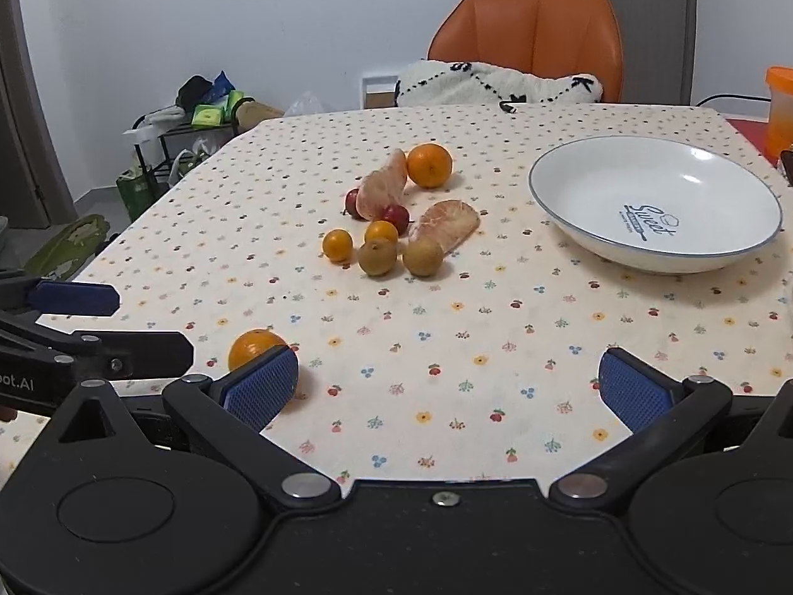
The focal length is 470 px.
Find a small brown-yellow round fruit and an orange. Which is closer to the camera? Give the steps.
Small brown-yellow round fruit: pixel (423, 256), depth ≈ 32.2 cm
Orange: pixel (430, 165), depth ≈ 43.1 cm
Compare the depths: 32.2 < 43.1
Closer: small brown-yellow round fruit
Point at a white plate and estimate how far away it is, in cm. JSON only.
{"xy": [655, 205], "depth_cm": 38.2}
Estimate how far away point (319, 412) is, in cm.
23.5
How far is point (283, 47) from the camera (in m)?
1.838
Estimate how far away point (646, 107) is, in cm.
64.2
